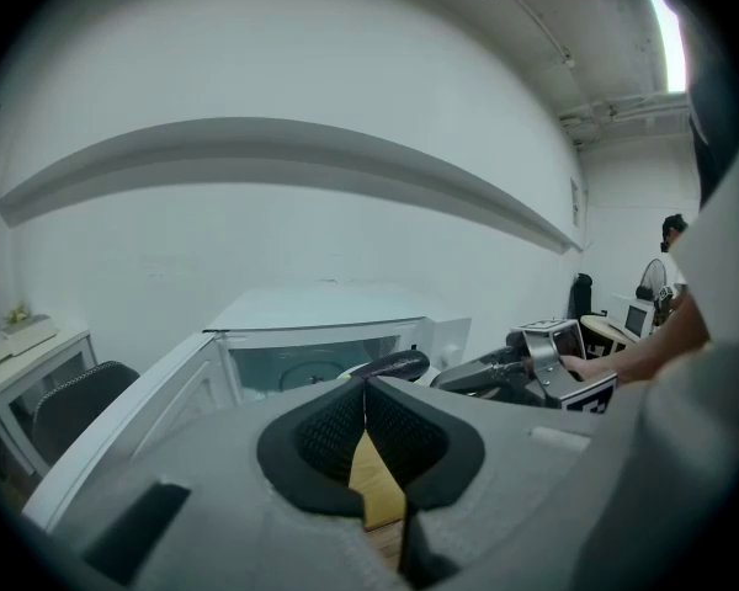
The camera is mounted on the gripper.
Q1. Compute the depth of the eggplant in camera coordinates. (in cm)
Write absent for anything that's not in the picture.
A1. 22.6 cm.

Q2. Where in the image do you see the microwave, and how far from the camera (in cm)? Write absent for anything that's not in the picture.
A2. x=320, y=314, 30.8 cm

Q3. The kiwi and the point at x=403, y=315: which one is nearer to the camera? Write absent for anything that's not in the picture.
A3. absent

